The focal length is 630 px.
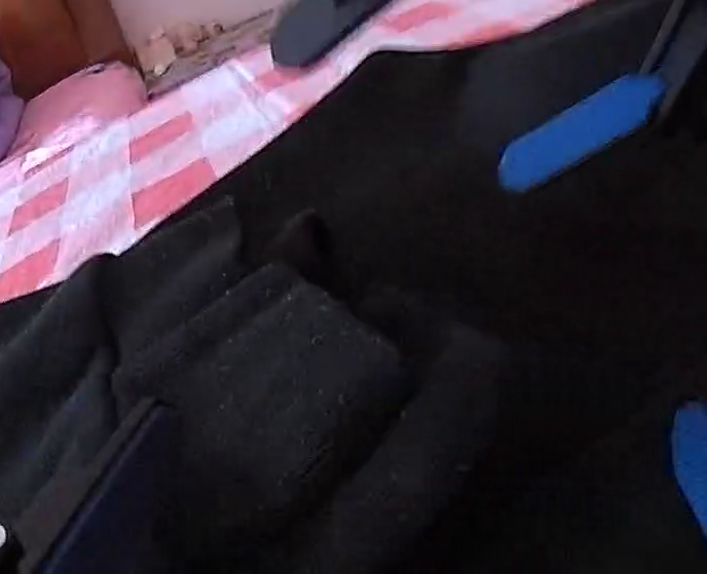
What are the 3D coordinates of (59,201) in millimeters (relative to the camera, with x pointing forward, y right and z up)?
(437, -223, 59)

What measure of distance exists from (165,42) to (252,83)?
1337mm

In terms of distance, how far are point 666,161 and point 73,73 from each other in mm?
1621

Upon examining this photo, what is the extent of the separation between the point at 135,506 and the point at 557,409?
0.109m

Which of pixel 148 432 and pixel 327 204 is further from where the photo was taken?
pixel 327 204

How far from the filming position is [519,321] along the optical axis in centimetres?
18.5

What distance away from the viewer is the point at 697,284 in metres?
0.170

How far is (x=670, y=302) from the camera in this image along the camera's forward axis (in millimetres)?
170

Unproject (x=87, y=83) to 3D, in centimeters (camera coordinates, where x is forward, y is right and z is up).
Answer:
(131.4, -62.2, 45.0)

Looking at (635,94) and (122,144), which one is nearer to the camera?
(635,94)

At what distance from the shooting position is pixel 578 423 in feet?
0.498

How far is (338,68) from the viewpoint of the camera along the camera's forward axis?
0.442 metres

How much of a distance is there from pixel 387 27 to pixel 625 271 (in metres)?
0.366

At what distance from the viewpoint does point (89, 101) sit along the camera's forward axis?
3.881 ft

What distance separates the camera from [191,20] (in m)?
1.687

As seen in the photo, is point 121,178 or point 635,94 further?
point 121,178

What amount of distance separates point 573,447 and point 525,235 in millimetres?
86

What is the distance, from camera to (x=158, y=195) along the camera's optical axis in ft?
1.237

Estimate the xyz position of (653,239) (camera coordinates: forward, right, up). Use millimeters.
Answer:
(189, 97, 14)

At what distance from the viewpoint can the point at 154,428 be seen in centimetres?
10.3

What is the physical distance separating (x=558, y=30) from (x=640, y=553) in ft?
0.869

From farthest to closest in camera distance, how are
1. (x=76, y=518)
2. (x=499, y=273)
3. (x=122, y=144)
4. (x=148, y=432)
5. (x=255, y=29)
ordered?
(x=255, y=29)
(x=122, y=144)
(x=499, y=273)
(x=148, y=432)
(x=76, y=518)

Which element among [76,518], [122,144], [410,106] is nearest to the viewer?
[76,518]
